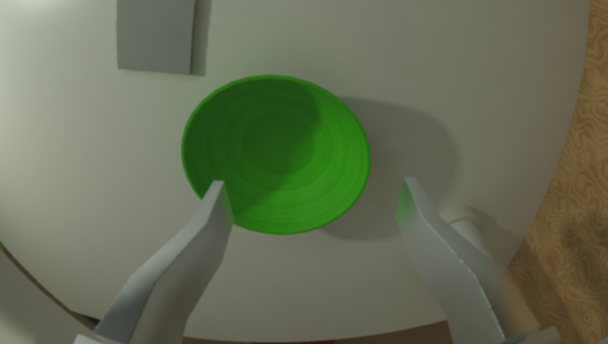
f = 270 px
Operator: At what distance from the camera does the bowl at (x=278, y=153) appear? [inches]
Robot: approx. 11 inches
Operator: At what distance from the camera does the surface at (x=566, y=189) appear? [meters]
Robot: approx. 0.28 meters
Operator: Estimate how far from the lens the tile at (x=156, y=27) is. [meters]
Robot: approx. 0.20 meters
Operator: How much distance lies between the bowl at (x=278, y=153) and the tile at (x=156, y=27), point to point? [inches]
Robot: approx. 7 inches
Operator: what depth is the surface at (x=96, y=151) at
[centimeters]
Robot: approx. 29 centimeters
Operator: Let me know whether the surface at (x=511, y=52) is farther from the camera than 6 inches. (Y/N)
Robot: Y
